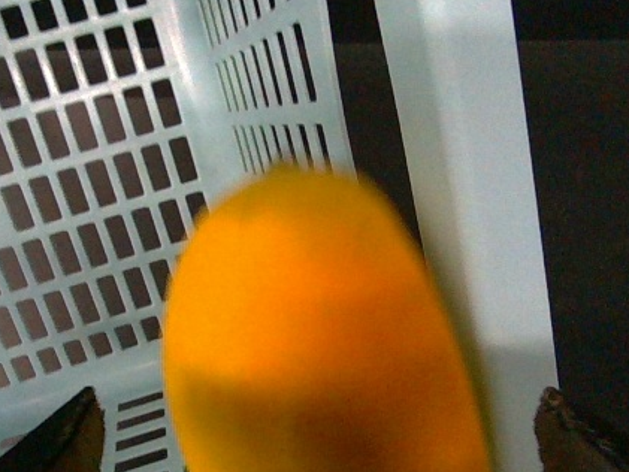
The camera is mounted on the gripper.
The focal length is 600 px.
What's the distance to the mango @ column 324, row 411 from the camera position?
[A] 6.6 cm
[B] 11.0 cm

[B] 11.0 cm

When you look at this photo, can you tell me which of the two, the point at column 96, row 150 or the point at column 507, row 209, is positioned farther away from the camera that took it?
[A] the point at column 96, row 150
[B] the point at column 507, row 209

[A] the point at column 96, row 150

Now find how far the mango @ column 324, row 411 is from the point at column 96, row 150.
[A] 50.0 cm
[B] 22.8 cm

[B] 22.8 cm

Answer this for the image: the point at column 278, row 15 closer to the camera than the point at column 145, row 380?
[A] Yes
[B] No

[A] Yes

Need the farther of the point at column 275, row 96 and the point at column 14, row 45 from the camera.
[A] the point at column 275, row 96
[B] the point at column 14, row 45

[B] the point at column 14, row 45

